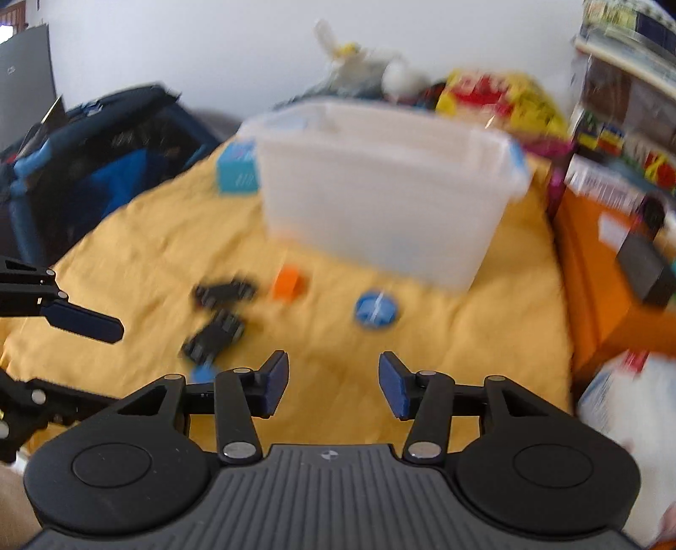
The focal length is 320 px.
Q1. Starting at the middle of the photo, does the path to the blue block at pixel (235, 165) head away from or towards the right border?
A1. Away from

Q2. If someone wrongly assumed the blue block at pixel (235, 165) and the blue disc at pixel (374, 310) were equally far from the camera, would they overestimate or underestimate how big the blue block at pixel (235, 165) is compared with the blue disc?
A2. Underestimate

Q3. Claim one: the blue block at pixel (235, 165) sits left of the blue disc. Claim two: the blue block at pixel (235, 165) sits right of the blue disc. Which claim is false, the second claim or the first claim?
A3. The second claim

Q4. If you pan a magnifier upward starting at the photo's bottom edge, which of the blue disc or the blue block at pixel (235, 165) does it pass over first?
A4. The blue disc

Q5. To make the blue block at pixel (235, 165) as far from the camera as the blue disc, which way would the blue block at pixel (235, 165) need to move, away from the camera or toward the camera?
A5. Toward the camera

